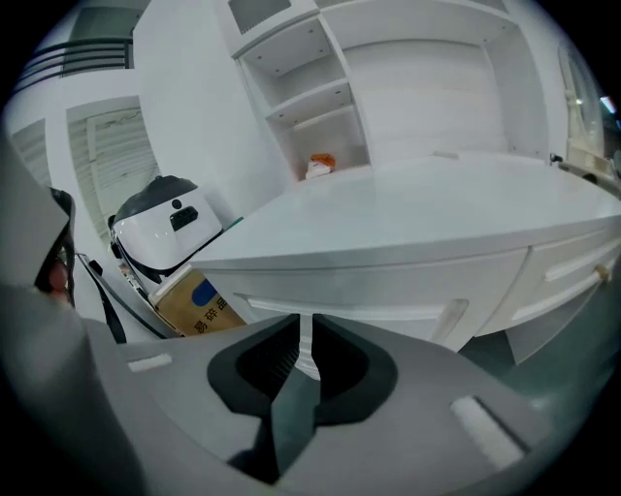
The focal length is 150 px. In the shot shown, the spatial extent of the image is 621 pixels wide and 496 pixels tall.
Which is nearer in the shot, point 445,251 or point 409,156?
point 445,251

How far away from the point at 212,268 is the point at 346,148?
23.65 inches

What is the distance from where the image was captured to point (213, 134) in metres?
0.615

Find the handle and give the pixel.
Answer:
(603, 274)

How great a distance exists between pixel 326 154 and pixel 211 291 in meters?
0.630

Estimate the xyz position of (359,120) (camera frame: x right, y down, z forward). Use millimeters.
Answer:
(135, -337, 312)

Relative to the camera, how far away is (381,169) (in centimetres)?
32.6

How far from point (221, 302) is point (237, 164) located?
2.249 feet

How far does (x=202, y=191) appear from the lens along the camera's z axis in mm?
866

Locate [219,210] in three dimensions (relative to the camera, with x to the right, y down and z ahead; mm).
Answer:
(-610, -242, 902)

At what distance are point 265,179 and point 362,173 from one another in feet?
1.757

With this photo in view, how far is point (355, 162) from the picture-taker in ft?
1.713

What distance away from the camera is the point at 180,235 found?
1.861ft

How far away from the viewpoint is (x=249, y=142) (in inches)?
23.69

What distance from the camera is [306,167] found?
22.75 inches

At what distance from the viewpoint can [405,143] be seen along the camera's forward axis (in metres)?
0.427

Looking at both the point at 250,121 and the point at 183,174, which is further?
the point at 183,174

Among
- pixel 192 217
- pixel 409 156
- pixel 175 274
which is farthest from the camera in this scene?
pixel 192 217
